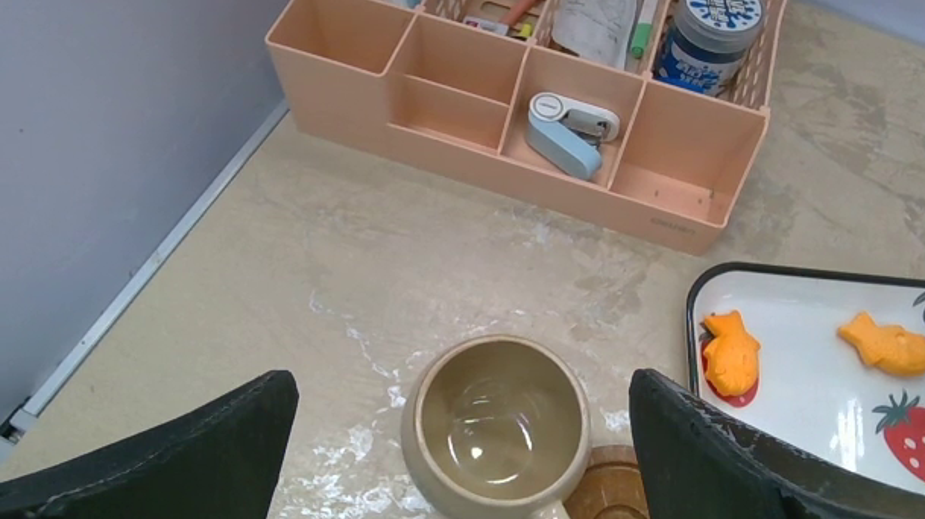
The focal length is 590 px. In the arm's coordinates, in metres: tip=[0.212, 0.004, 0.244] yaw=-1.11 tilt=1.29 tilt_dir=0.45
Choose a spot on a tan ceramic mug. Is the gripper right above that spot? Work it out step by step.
Tan ceramic mug: pixel (494, 422)
Spot straight below the gripper: (455, 473)
Offset right in the picture ≈ 0.023 m
Offset up in the picture ≈ 0.042 m
Picture right, in the arm's axes = (cos(yaw), sin(yaw)) = (cos(-1.11), sin(-1.11)) = (0.445, -0.896)
Picture up, in the arm's axes = (-sin(yaw), cos(yaw)) = (0.896, 0.445)
Move = offset right * picture right + offset up * picture up = 0.023 * (0.445, -0.896) + 0.042 * (0.896, 0.445) = (0.048, -0.002) m
New position = tip + move = (0.212, 0.004) + (0.048, -0.002) = (0.260, 0.002) m
Distance to move = sqrt(0.048^2 + (-0.002)^2) = 0.048 m
Lined up (within 0.02 m)? 0.048 >= 0.02, so no
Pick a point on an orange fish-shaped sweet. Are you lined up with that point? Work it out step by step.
Orange fish-shaped sweet: pixel (899, 351)
Spot straight below the gripper: (455, 473)
Offset right in the picture ≈ 0.297 m
Offset up in the picture ≈ 0.092 m
Picture right, in the arm's axes = (cos(yaw), sin(yaw)) = (cos(-1.11), sin(-1.11)) = (0.445, -0.896)
Picture up, in the arm's axes = (-sin(yaw), cos(yaw)) = (0.896, 0.445)
Move = offset right * picture right + offset up * picture up = 0.297 * (0.445, -0.896) + 0.092 * (0.896, 0.445) = (0.215, -0.225) m
New position = tip + move = (0.212, 0.004) + (0.215, -0.225) = (0.427, -0.221) m
Distance to move = sqrt(0.215^2 + (-0.225)^2) = 0.311 m
Lined up (within 0.02 m)? 0.311 >= 0.02, so no
